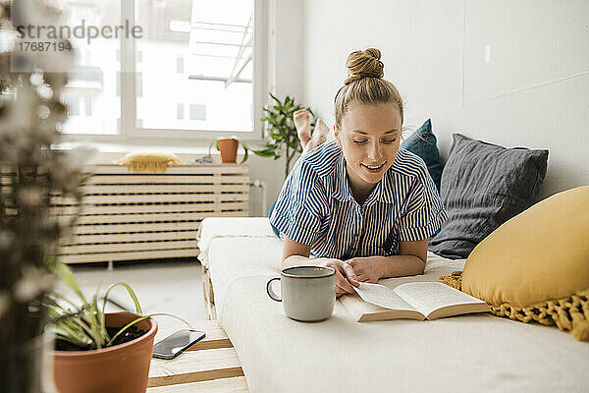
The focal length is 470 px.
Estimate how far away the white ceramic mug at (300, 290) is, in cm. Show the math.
Edges: (265, 291), (336, 291)
Physical span across the view ≈ 13.5 cm
Span in pixels = 336 - 265 = 71 px
Distance = focal length × physical span / span in pixels = 470 × 13.5 / 71 = 89.4 cm
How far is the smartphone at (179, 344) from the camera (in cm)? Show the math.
Edges: (154, 358), (200, 330)
Physical span across the view ≈ 12.0 cm
Span in pixels = √((200 - 154)² + (358 - 330)²) = 54 px
Distance = focal length × physical span / span in pixels = 470 × 12.0 / 54 = 104.4 cm
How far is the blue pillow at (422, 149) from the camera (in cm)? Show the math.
Edges: (402, 142), (440, 185)
Physical span across the view ≈ 24.2 cm
Span in pixels = √((440 - 402)² + (185 - 142)²) = 57 px
Distance = focal length × physical span / span in pixels = 470 × 24.2 / 57 = 199.5 cm
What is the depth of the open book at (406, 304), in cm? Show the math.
Edges: (342, 304), (485, 301)
Physical span across the view ≈ 29.5 cm
Span in pixels = √((485 - 342)² + (304 - 301)²) = 143 px
Distance = focal length × physical span / span in pixels = 470 × 29.5 / 143 = 97.0 cm
